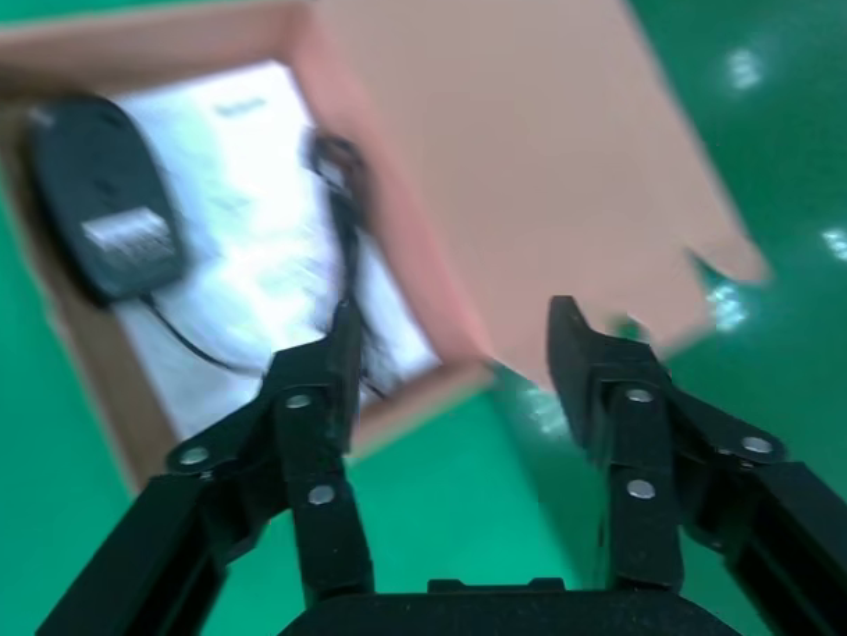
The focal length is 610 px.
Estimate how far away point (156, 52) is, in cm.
31.4
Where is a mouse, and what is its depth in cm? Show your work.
Pixel: (105, 198)
Edges: (63, 98), (142, 296)
Size in the image = sqrt((142 - 63)^2 + (296 - 98)^2) = 213 px
Real size ≈ 10.3 cm
Depth = focal length * real size / size in the image = 610 * 10.3 / 213 = 29.5 cm
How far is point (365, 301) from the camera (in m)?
0.362
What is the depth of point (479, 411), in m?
0.381
